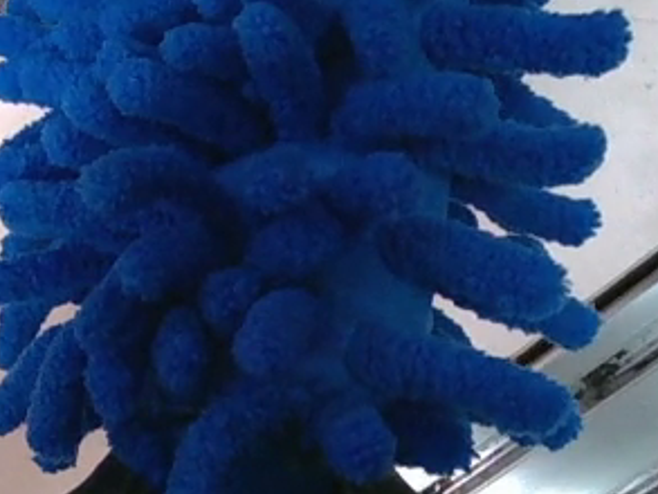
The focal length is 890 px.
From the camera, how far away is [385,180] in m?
0.104

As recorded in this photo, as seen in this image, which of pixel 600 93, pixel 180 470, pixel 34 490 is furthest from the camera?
pixel 34 490

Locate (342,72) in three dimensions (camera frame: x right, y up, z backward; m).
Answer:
(0.001, 0.021, -0.111)

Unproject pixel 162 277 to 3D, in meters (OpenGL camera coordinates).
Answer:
(-0.020, -0.004, -0.105)

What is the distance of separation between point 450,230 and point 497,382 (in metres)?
0.019

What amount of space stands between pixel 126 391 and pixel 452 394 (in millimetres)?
40

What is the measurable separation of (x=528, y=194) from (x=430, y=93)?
1.07 inches

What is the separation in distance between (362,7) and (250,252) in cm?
3.2

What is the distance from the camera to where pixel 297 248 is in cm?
10.5

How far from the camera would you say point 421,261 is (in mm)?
107

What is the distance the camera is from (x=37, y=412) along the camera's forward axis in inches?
4.53

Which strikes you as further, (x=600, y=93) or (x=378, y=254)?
(x=600, y=93)

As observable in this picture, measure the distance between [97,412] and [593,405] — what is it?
0.167 meters

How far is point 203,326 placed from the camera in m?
0.108

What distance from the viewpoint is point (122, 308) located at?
109 mm

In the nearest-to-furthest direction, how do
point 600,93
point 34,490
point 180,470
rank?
point 180,470 < point 600,93 < point 34,490

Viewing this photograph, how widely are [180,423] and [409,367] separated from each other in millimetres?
30

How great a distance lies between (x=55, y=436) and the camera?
0.114 meters

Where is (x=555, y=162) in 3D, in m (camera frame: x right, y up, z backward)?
(0.027, 0.010, -0.110)

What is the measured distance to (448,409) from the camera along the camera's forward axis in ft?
0.348

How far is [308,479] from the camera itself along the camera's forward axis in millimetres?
109

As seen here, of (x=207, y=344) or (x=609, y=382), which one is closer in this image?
(x=207, y=344)

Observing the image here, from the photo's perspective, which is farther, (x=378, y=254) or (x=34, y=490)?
(x=34, y=490)
